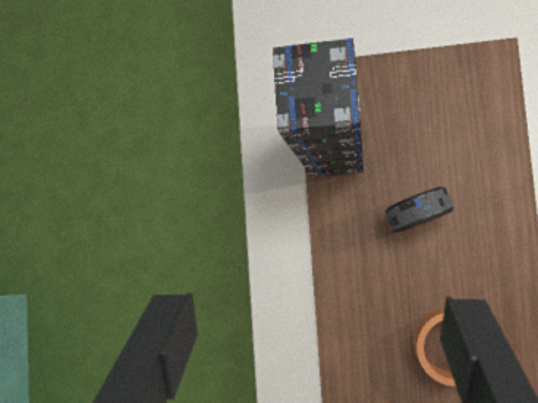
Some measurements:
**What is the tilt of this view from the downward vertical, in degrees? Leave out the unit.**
14

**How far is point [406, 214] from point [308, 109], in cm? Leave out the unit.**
21.8

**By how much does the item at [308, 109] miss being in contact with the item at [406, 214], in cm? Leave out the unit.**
6.4

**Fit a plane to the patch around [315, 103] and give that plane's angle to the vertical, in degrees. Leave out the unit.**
90

